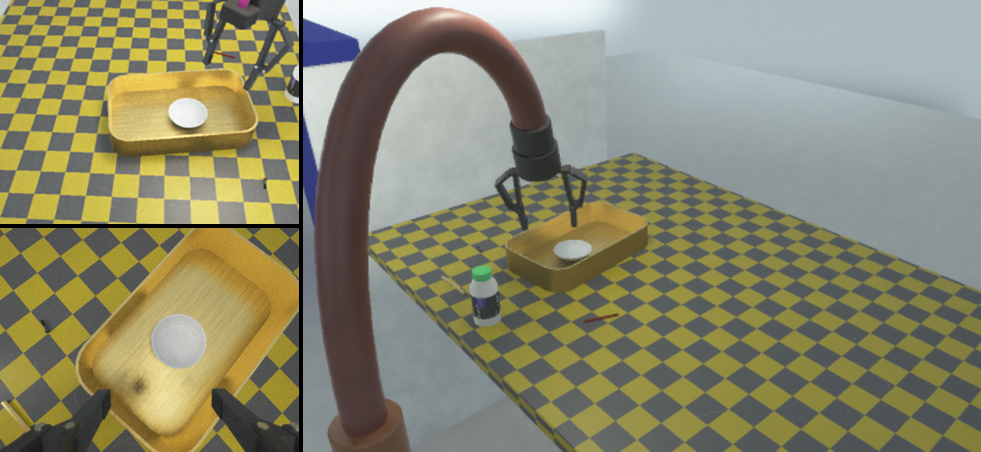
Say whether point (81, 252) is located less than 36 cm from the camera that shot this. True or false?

true

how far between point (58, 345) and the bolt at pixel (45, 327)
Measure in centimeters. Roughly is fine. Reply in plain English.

Measured point to point, point (58, 345) and the bolt at pixel (45, 327) are 3 cm apart.

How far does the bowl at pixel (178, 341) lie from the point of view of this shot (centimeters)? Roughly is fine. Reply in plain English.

The depth at the bowl at pixel (178, 341) is 23 cm.

